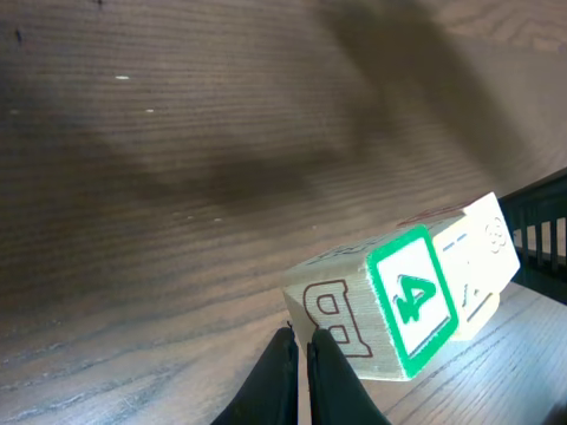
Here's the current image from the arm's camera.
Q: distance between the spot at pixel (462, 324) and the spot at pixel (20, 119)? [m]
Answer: 0.170 m
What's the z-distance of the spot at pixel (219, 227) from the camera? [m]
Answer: 0.185 m
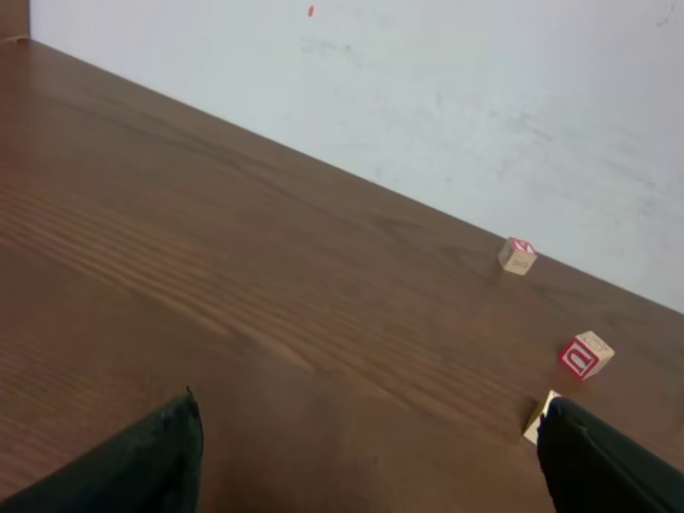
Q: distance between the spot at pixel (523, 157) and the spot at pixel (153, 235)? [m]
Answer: 0.423 m
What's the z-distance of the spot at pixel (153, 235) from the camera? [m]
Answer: 0.383 m
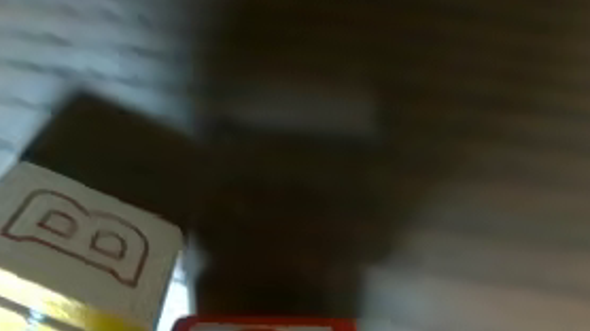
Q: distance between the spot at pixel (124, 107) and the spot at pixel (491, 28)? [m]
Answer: 0.056 m
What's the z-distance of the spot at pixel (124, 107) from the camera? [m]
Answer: 0.106 m
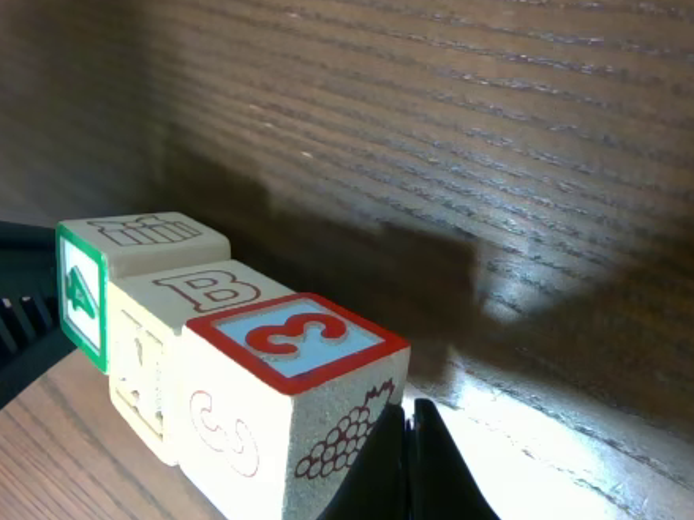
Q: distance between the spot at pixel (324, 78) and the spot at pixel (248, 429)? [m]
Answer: 0.079 m
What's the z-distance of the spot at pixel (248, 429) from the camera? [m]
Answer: 0.089 m
